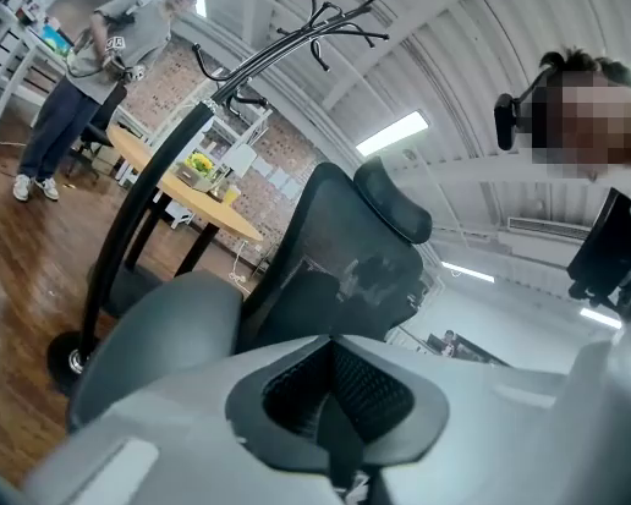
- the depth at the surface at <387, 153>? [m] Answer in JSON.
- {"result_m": 2.303}
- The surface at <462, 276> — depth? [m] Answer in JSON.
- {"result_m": 3.052}
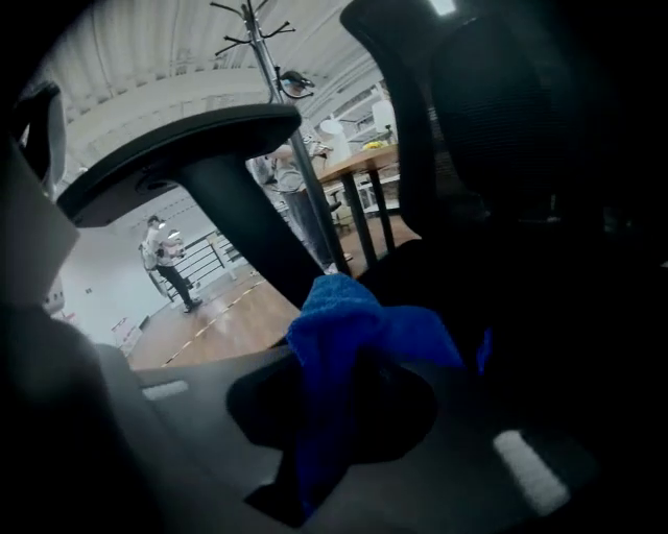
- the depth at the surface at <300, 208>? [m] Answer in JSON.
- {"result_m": 1.032}
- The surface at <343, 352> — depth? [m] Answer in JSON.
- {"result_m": 0.083}
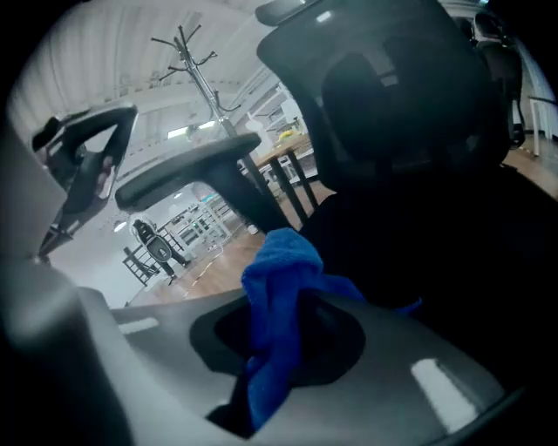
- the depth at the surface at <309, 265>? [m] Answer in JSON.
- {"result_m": 0.096}
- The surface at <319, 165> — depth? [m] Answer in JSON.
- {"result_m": 0.314}
